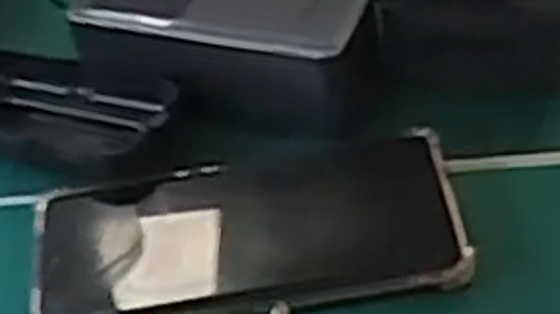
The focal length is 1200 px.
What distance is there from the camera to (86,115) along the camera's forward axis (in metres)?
0.55

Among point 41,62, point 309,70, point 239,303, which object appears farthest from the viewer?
point 41,62

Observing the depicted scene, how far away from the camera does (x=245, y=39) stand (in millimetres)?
499

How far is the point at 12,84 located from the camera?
22.08 inches

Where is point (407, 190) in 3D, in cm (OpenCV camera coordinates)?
(5.1, 1.3, 47.8)

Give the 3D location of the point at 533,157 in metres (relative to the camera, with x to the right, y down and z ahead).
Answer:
(0.105, 0.000, 0.494)

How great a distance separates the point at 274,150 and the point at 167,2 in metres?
0.08

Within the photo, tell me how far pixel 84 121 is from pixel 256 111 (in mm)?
81

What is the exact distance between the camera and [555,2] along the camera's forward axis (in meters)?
0.51

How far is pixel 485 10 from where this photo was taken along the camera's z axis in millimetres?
505

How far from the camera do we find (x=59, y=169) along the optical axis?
1.668ft

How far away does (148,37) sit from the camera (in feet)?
1.71

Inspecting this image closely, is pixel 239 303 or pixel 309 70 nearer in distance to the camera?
pixel 239 303

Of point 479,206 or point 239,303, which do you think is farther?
point 479,206

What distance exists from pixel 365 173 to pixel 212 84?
8.1cm

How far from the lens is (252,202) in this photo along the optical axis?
483 millimetres

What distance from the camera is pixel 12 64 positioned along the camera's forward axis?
0.56 m

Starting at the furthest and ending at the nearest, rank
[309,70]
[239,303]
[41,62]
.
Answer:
1. [41,62]
2. [309,70]
3. [239,303]

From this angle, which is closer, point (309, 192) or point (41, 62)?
point (309, 192)

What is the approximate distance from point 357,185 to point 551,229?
8.7 cm

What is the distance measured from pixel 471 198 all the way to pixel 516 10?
3.21 inches

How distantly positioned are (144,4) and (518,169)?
7.00 inches

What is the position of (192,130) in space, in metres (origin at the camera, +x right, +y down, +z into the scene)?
(-0.039, -0.012, 0.540)
